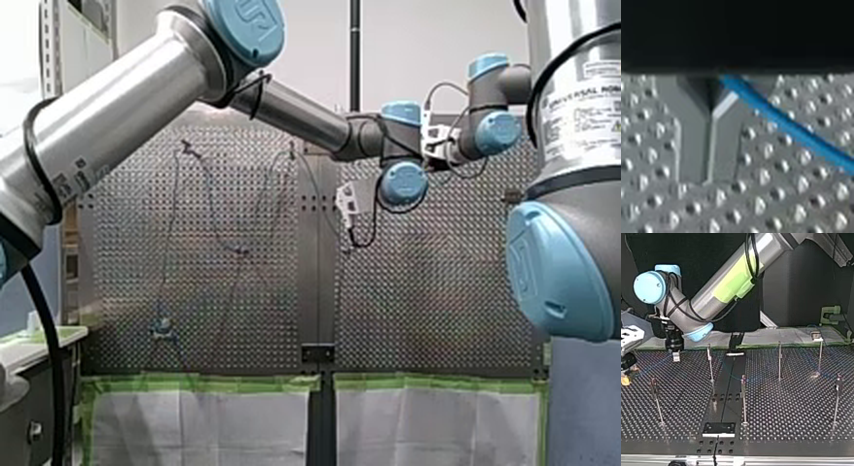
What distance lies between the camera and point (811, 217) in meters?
0.368

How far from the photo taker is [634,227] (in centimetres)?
35.1

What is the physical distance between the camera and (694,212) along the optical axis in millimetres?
365

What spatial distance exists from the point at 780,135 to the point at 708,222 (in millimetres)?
75

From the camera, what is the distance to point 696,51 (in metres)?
0.088

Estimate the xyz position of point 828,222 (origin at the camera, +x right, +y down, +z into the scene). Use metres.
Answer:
(0.045, 0.052, 0.368)

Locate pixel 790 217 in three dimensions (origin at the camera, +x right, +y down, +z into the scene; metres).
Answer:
(0.026, 0.050, 0.368)

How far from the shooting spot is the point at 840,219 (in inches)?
14.63

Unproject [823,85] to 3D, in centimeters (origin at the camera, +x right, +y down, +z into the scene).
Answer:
(5.1, -1.9, 44.6)

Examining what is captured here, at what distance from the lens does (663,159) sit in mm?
386

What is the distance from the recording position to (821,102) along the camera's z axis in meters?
0.433

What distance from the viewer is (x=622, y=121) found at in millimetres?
405

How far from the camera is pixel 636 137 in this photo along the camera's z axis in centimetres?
39.8
